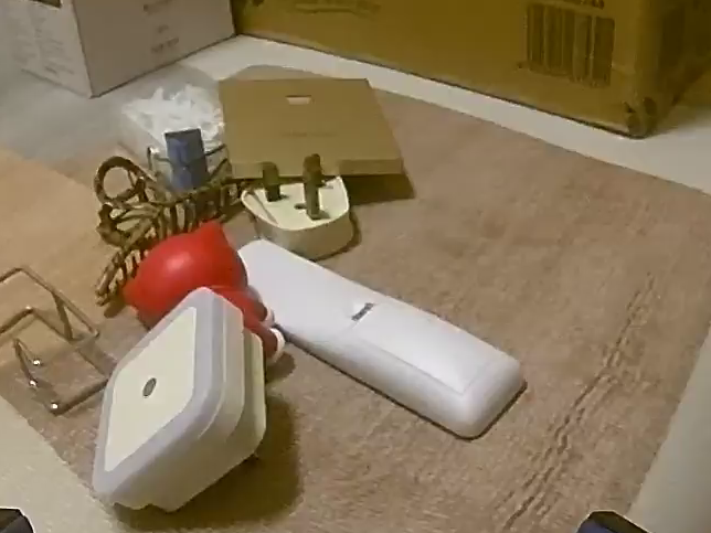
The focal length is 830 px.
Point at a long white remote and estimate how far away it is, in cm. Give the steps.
Location: (390, 345)
Edges: (350, 375), (391, 299)
Apparent span = sqrt((391 - 350)^2 + (375 - 299)^2) = 86 px
Physical span: about 3.5 cm
Distance from the camera = focal length * physical span / apparent span = 830 * 3.5 / 86 = 33.8 cm
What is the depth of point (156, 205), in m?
0.39
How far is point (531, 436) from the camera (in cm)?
29.0
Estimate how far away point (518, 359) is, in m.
0.32
